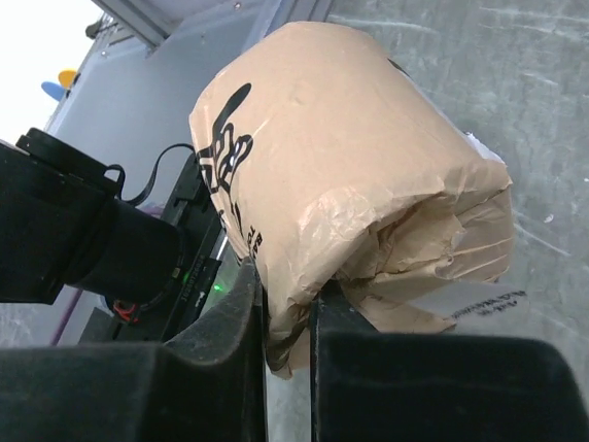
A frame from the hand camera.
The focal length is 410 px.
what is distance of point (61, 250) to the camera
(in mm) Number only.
216

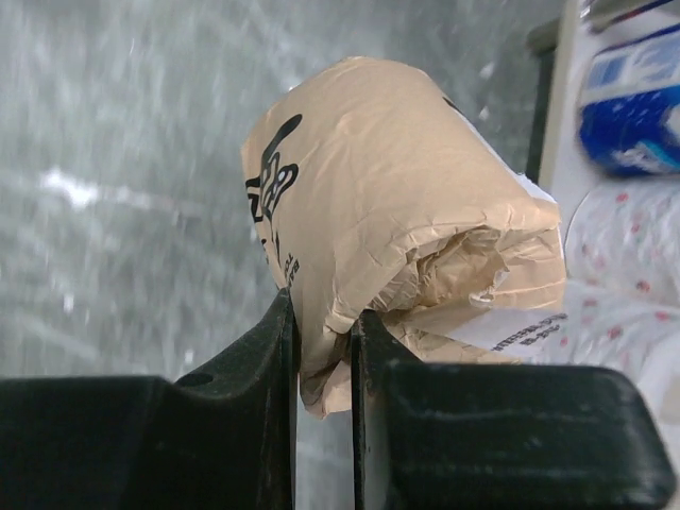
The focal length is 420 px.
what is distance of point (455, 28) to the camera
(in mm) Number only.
369

